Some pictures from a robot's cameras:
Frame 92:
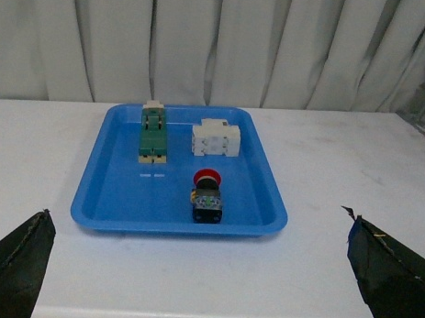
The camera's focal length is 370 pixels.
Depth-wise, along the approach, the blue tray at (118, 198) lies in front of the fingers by 32 cm.
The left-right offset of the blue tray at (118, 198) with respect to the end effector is 7 cm left.
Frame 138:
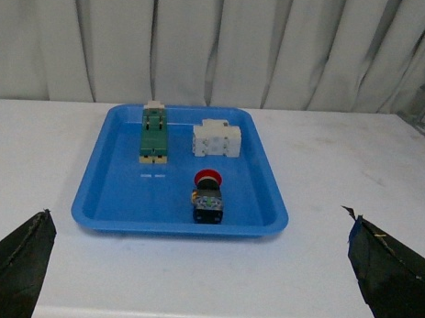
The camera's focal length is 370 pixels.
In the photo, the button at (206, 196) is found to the right of the gripper.
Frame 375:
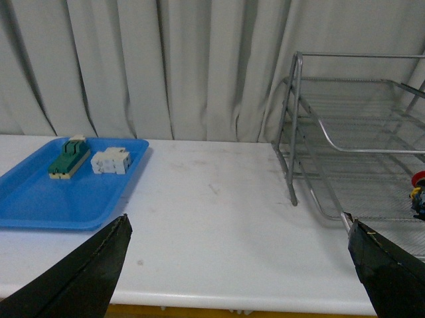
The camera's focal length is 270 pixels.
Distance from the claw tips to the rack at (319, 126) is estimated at 36 cm.
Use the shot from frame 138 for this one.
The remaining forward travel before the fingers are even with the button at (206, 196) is 29 cm.
